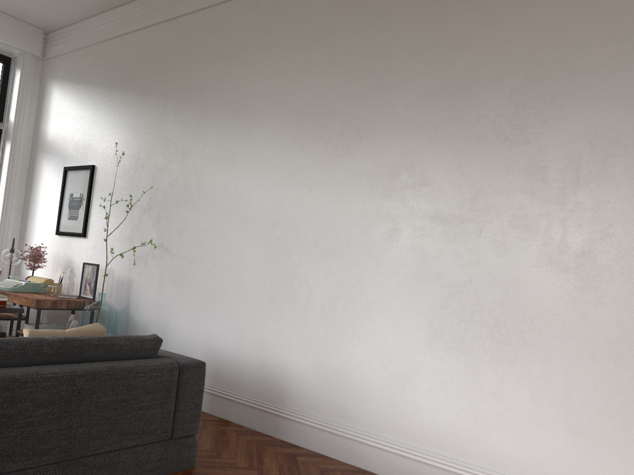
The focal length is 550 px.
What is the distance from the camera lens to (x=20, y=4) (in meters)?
6.35

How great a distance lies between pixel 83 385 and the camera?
2752 millimetres

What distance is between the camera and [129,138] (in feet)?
19.0

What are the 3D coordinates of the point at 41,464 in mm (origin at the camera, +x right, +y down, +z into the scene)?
(-1312, 1025, 2610)

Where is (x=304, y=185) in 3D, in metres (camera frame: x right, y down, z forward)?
(-0.10, -0.50, 4.25)

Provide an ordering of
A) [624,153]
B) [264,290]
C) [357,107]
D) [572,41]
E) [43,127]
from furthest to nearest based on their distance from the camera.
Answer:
[43,127] → [264,290] → [357,107] → [572,41] → [624,153]

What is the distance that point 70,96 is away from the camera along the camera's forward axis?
6.65 meters

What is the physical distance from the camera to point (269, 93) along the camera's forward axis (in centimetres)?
459

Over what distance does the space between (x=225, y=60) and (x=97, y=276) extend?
8.17 ft

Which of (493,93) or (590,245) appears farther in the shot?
(493,93)

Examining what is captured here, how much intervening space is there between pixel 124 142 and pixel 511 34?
13.3ft

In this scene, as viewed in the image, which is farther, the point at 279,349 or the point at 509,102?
the point at 279,349

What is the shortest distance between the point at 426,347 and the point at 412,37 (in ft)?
6.92

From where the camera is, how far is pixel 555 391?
3.00 metres

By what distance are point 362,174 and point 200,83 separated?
2135 millimetres

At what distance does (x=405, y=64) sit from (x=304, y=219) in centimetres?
133

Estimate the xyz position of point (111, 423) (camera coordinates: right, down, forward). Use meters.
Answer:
(-1.08, 0.92, 2.89)

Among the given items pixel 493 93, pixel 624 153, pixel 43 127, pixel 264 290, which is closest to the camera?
pixel 624 153

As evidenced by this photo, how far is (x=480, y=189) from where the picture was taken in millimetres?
3380

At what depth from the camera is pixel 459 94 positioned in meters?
3.53

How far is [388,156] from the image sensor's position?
12.5 ft

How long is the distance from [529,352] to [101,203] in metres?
4.69

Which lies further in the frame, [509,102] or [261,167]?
[261,167]
